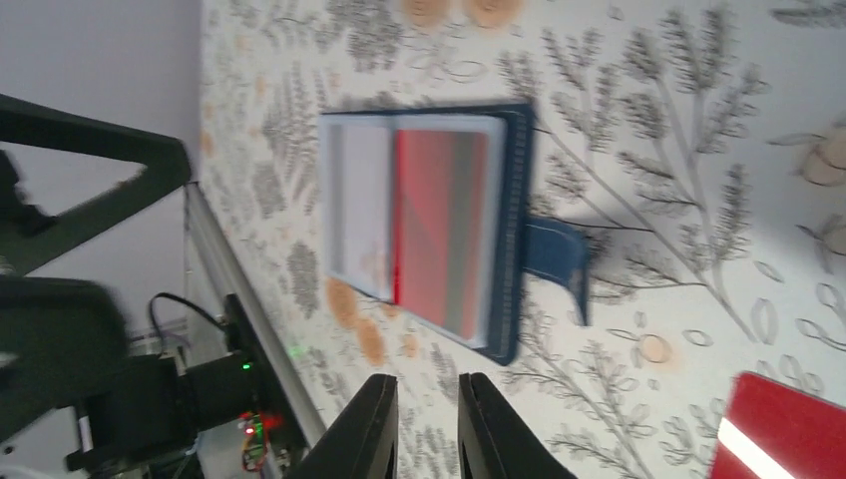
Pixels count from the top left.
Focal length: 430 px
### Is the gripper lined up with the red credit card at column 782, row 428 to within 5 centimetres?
nope

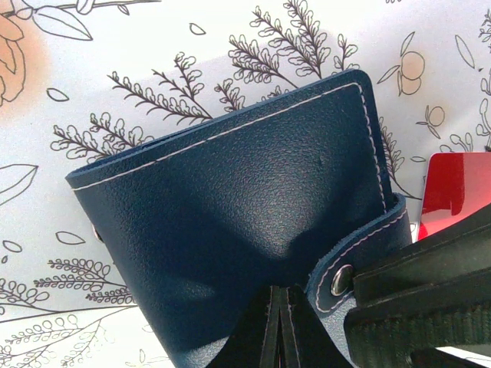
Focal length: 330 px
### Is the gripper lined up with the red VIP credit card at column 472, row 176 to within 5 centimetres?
nope

